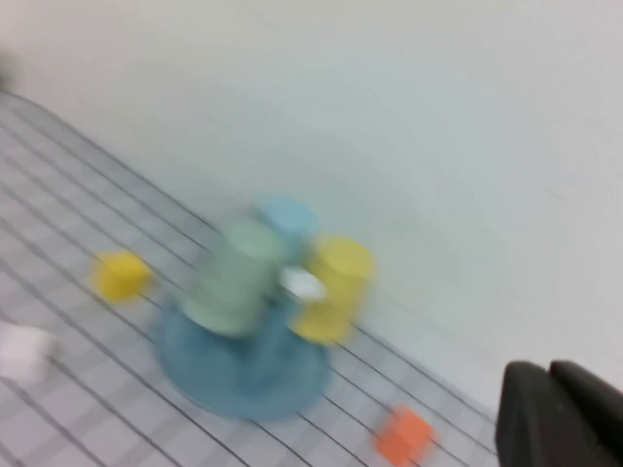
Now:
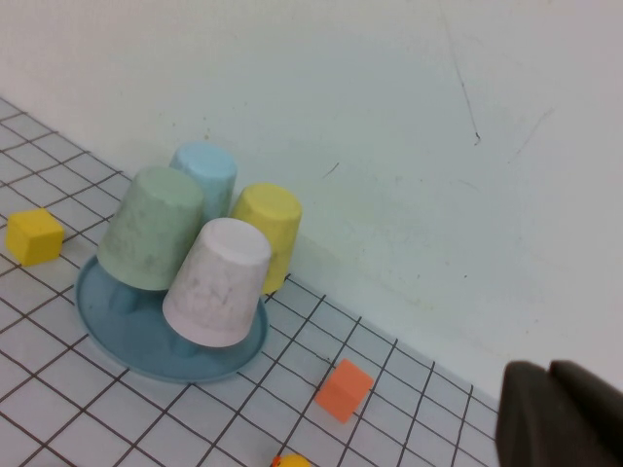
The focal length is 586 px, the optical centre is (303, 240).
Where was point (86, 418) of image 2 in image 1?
[160, 453]
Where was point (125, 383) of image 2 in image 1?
[195, 422]
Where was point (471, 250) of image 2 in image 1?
[538, 307]
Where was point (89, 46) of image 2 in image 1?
[175, 100]
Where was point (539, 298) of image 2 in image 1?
[608, 359]
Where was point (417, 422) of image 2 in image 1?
out of view
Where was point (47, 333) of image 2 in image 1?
[127, 368]
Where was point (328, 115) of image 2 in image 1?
[398, 170]
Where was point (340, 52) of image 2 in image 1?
[412, 111]
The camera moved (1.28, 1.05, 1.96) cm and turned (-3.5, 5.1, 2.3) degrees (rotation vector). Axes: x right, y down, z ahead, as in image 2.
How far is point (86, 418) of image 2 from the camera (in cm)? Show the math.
In image 1: (160, 453)
Lens distortion: small
Corrected for the turn = (160, 453) rotated by (3.5, -5.1, -2.3) degrees = (115, 425)
Disparity in x = 115 - 86 = 29 px
Pixels from centre = 115 - 303 = -188 px
Depth = (focal length * move right - pixels from centre * move ahead) / disparity = (586 * 1.28 - (-188) * 1.96) / 29 = (750.08 - (-368.48)) / 29 = 1118.56 / 29 = 38.6 cm
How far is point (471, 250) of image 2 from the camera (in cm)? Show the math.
In image 1: (538, 307)
Lens distortion: small
Corrected for the turn = (538, 307) rotated by (3.5, -5.1, -2.3) degrees = (480, 261)
Disparity in y = 261 - 250 = 11 px
Pixels from centre = 261 - 240 = 21 px
Depth = (focal length * move down - pixels from centre * move ahead) / disparity = (586 * 1.05 - 21 * 1.96) / 11 = (615.3 - 41.16) / 11 = 574.14 / 11 = 52.2 cm
